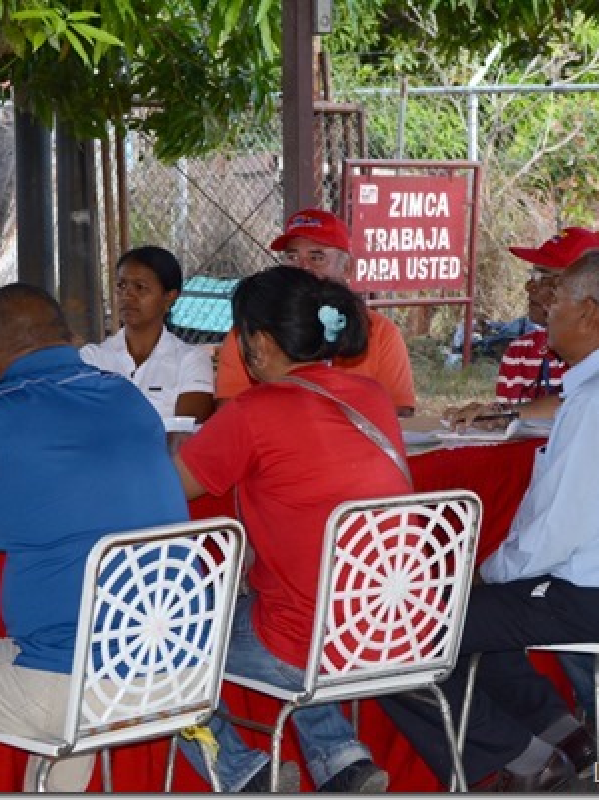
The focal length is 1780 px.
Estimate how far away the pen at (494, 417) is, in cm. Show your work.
Opposite edges: (475, 417), (520, 416)
Physical size parallel to the image plane: about 13.4 cm
Apparent size = sqrt((520 - 475)^2 + (417 - 416)^2) = 45 px
Distance from the camera = focal length * physical size / apparent size = 1780 * 13.4 / 45 = 530.0 cm
